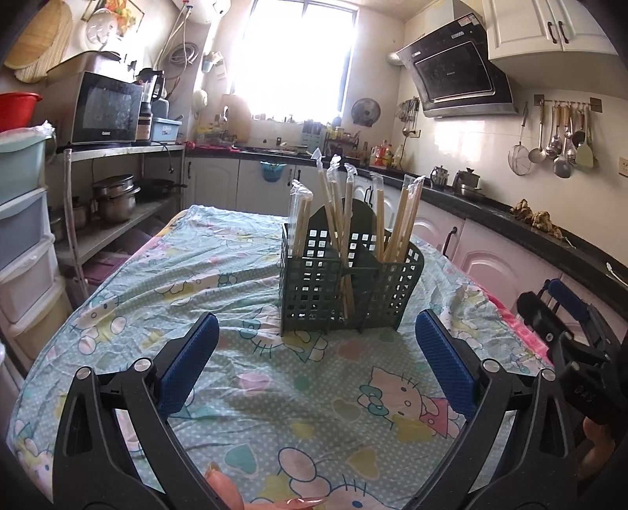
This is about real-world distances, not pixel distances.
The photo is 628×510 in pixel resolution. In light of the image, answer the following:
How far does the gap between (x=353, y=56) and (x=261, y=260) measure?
8.250 feet

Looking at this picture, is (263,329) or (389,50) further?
(389,50)

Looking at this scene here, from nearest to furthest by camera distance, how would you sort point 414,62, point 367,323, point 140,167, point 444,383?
point 444,383 → point 367,323 → point 414,62 → point 140,167

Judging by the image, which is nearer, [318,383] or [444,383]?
[444,383]

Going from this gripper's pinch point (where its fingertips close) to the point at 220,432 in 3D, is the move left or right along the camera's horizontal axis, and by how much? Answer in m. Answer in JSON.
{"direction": "left", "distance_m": 0.079}

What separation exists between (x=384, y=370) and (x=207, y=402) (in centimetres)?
19.8

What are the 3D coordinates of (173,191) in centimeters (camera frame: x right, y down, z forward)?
(-98.3, -41.2, 146.1)

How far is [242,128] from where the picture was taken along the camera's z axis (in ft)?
6.45

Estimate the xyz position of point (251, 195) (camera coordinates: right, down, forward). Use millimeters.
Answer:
(-461, -408, 1721)

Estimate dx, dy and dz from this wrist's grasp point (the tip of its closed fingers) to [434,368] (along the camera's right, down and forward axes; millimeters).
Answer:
(52, 16, -46)

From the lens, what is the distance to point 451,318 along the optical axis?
36.1cm

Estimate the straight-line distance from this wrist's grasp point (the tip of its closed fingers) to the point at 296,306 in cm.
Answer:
15.8

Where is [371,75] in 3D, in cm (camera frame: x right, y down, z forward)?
(60.2, -180.6, 196.5)

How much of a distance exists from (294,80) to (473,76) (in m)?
1.70

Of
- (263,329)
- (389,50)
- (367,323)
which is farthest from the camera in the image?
(389,50)

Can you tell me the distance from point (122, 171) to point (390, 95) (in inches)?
98.69

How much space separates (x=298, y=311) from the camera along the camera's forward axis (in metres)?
0.29

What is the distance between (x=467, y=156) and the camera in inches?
48.91

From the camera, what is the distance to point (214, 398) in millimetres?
183

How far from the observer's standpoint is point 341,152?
2123 millimetres

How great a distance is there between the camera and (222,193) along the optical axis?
167.5 centimetres

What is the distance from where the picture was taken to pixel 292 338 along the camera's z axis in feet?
0.94

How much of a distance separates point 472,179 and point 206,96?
84.71 inches

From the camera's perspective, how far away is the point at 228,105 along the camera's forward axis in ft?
6.07

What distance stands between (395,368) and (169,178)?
1.84m

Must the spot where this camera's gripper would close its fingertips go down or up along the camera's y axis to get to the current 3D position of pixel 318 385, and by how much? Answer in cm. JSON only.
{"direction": "down", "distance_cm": 10.5}

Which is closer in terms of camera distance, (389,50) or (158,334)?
(158,334)
